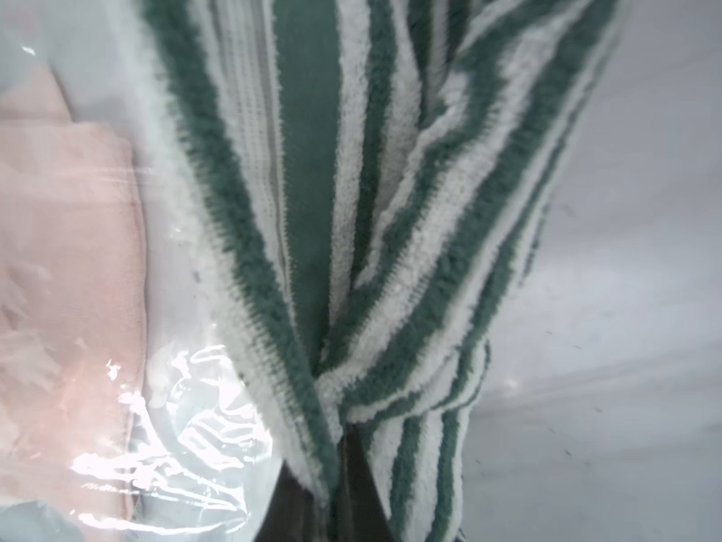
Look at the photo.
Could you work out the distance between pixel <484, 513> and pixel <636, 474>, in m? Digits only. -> 0.067
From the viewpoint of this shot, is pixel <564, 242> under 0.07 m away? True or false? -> False
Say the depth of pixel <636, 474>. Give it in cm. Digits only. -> 14.7
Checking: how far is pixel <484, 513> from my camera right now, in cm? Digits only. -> 16.6
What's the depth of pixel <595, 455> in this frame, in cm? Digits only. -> 14.8
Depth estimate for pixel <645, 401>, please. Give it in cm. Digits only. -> 14.0
